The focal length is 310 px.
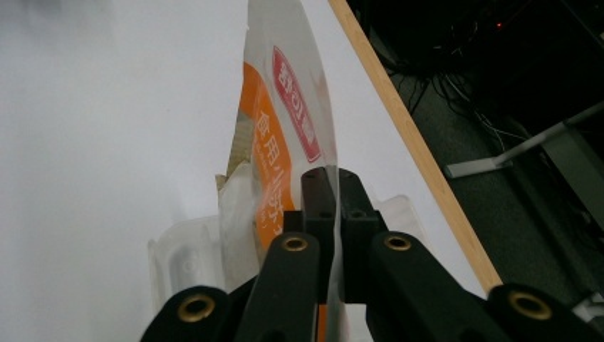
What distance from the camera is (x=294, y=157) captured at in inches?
4.99

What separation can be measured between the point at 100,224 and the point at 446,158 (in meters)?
1.565

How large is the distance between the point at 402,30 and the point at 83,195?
5.770ft

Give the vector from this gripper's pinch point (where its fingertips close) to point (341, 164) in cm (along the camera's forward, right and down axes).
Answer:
(30.7, 4.5, -1.5)

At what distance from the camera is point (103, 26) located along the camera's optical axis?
375 millimetres

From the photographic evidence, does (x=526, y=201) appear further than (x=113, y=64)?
Yes

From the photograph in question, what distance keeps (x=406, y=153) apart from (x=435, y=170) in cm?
6.2

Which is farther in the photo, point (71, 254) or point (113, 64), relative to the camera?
point (113, 64)

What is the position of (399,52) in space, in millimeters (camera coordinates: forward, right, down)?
(1734, 551, -667)

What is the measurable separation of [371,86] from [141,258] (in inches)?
16.34

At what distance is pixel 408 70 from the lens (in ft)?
5.644

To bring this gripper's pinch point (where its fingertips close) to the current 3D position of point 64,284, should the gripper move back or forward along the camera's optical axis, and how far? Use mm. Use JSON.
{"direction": "forward", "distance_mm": 142}

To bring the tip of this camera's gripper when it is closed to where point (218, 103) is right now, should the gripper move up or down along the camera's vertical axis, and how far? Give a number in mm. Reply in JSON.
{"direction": "up", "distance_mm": 91}

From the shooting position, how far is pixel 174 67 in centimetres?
38.7

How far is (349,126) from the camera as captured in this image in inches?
17.97

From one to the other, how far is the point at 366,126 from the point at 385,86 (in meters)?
0.121

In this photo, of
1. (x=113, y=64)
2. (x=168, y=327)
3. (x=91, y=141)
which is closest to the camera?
(x=168, y=327)

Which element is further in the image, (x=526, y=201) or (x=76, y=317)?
(x=526, y=201)

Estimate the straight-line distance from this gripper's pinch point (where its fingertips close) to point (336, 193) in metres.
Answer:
0.024

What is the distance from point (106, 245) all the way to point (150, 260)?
0.041 meters

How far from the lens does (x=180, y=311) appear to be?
0.054m

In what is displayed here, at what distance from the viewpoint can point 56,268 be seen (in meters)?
0.257

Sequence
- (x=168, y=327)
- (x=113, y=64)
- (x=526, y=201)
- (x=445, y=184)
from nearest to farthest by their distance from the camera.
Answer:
(x=168, y=327)
(x=113, y=64)
(x=445, y=184)
(x=526, y=201)

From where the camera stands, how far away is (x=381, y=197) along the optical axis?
42.2cm

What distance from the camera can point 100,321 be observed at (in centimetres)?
25.3

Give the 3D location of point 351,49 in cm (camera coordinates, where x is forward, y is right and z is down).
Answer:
(53.8, 8.6, -21.2)

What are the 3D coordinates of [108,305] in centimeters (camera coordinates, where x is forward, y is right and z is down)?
(26.0, -16.3, 11.4)
